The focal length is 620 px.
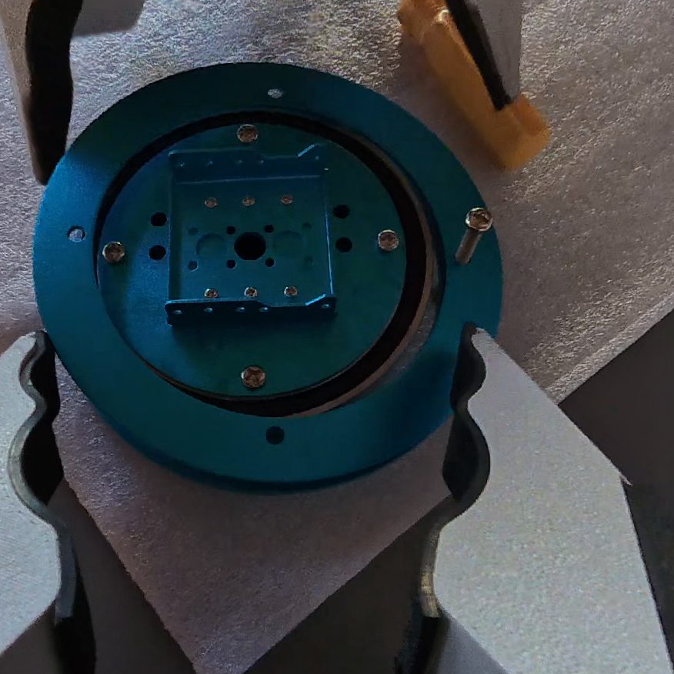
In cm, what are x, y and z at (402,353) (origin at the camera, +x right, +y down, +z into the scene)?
(1.5, 0.5, 16.1)

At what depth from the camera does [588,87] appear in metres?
0.231

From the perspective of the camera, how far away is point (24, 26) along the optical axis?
15.3 centimetres

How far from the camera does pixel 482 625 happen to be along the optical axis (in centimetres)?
6.9

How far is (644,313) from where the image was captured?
7.99 inches

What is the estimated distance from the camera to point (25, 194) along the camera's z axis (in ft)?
0.599

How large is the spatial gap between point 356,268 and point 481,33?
0.058m

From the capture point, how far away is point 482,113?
203 mm

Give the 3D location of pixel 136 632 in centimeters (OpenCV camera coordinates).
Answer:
(-5.1, 7.5, 14.6)

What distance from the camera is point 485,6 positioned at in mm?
137

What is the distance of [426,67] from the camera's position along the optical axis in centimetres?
22.3

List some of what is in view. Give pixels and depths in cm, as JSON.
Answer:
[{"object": "white foam sheet", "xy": [239, 5], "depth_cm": 22.2}, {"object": "loose screw", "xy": [471, 235], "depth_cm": 16.7}, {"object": "round blue metal disc", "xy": [267, 436], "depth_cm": 14.7}, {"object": "screwdriver", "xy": [427, 28], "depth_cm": 20.9}, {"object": "square blue bracket", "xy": [251, 252], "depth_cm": 16.8}]
